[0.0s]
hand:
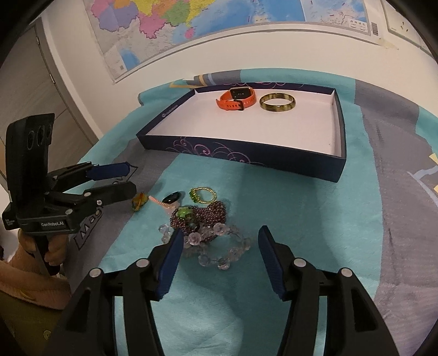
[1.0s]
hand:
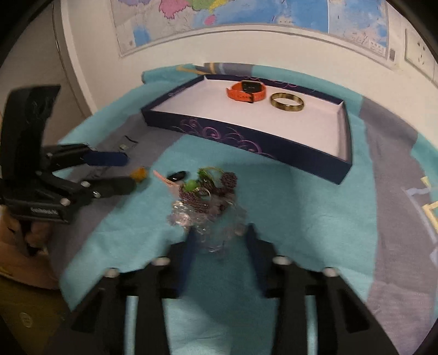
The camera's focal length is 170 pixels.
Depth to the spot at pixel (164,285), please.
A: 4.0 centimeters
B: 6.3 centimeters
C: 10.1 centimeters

B

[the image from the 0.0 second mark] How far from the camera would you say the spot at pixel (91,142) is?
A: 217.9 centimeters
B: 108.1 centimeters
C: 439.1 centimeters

B

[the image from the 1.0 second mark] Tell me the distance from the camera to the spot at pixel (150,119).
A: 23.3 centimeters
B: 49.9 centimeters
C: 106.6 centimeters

A

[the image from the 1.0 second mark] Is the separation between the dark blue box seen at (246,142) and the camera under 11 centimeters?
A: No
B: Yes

A

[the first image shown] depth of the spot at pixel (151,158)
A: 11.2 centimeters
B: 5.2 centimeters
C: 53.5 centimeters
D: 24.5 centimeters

D

